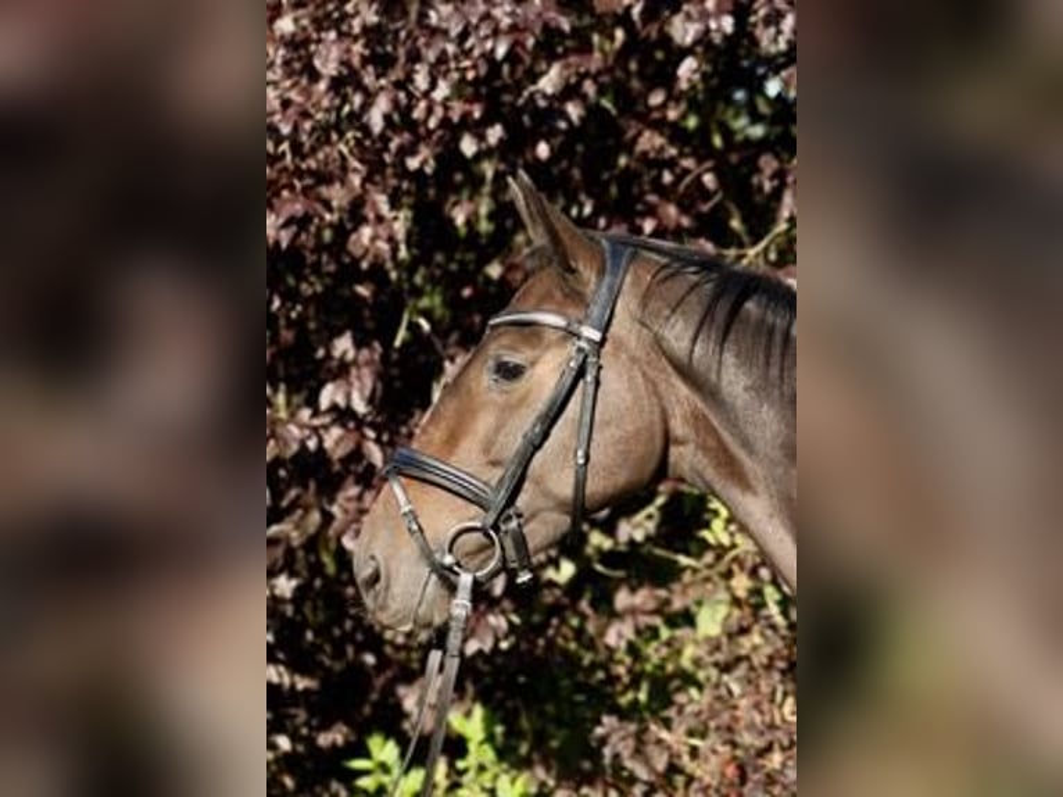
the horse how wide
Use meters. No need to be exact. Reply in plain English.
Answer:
About 0.7 m, judging by the image.
